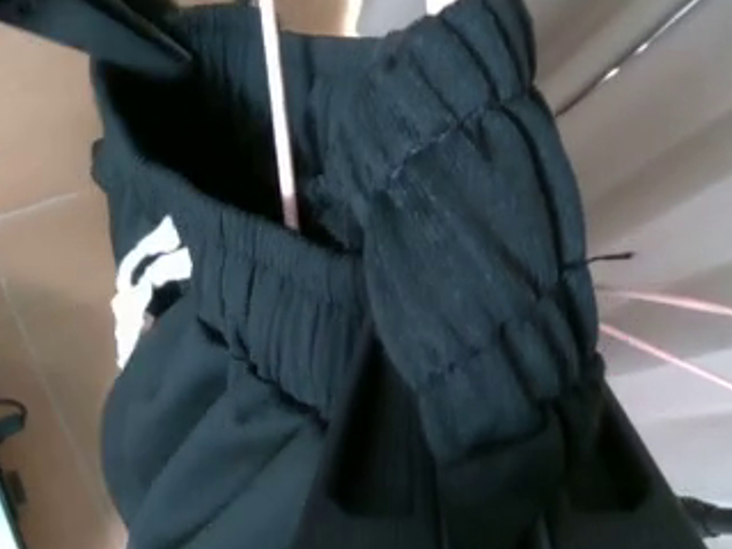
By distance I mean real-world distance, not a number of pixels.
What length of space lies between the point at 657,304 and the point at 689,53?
399 millimetres

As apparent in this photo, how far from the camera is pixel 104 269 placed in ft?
4.22

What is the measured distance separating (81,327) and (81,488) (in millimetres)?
265

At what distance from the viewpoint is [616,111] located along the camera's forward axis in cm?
103.3

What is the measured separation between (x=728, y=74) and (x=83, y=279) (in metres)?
1.03

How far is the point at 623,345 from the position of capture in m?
1.21

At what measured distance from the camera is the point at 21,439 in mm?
1181

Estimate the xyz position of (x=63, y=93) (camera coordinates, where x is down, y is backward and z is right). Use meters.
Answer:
(-0.320, -1.347, -0.539)

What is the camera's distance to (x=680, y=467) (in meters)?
1.19

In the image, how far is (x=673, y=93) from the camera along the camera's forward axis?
3.104 ft

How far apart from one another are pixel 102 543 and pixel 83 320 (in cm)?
36.8

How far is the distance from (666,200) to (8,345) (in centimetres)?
104.5

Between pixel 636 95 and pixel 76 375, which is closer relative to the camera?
pixel 636 95

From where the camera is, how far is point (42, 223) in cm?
127.7

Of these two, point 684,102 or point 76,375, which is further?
point 76,375

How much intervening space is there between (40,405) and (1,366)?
8.7 centimetres

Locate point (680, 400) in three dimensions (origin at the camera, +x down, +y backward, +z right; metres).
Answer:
(0.208, -1.165, 0.514)

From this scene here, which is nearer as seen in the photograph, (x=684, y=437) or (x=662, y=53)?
(x=662, y=53)

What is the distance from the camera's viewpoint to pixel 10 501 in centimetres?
93.7

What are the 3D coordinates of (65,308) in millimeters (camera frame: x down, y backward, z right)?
(60, -1253, -505)

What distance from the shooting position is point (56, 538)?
1160 millimetres
